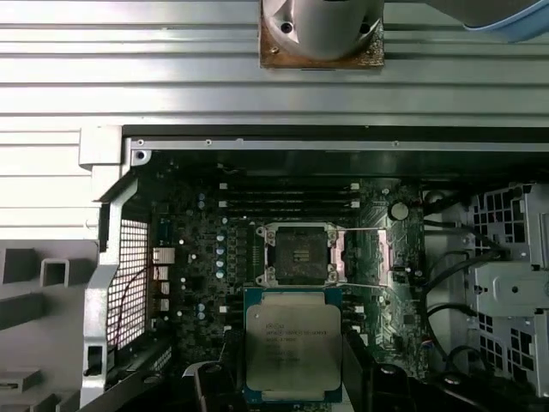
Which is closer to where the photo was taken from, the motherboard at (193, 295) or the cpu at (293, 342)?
The cpu
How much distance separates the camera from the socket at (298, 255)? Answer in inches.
Around 15.2in
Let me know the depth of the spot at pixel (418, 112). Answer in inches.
Around 16.9in
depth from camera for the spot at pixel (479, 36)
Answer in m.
Around 0.441m
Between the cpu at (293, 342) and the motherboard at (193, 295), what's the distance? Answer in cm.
Around 25.5cm
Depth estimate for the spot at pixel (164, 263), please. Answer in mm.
Around 361mm
